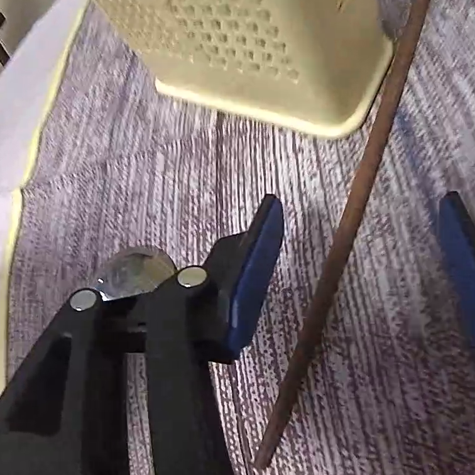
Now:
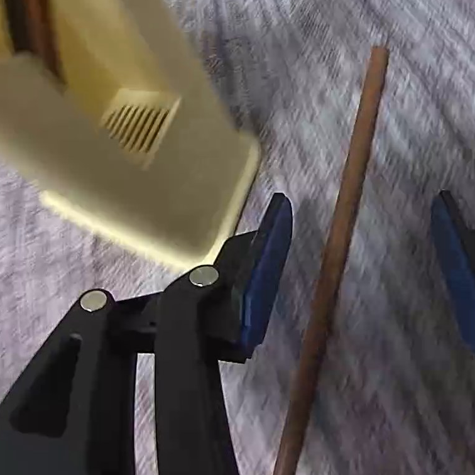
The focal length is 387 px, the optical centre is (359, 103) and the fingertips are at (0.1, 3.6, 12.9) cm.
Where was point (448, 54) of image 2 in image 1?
out of view
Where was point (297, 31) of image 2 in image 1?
out of view
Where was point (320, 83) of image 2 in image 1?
[441, 5]
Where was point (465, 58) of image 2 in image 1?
out of view
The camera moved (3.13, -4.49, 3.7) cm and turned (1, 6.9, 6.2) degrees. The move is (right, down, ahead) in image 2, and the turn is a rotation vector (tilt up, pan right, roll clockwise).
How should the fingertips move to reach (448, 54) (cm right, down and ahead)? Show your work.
Match in image 1: out of view, so can't triangulate
Estimated depth ≈ 17.0 cm
Right of the camera = (x − centre x) × depth / focal length = (448 − 359) × 17.0 / 387 = 3.9 cm
Down from the camera = (y − centre y) × depth / focal length = (54 − 103) × 17.0 / 387 = -2.2 cm
Offset = (right, down, depth) − fingertips = (3.9, -2.2, 17.0) − (0.1, 3.6, 12.9) = (3.8, -5.8, 4.1) cm
Is that point where the fingertips would close? no
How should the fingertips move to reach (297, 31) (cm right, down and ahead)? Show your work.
Match in image 1: out of view, so can't triangulate
Estimated depth ≈ 19.7 cm
Right of the camera = (x − centre x) × depth / focal length = (297 − 359) × 19.7 / 387 = -3.2 cm
Down from the camera = (y − centre y) × depth / focal length = (31 − 103) × 19.7 / 387 = -3.7 cm
Offset = (right, down, depth) − fingertips = (-3.2, -3.7, 19.7) − (0.1, 3.6, 12.9) = (-3.3, -7.3, 6.8) cm
Is that point where the fingertips would close? no
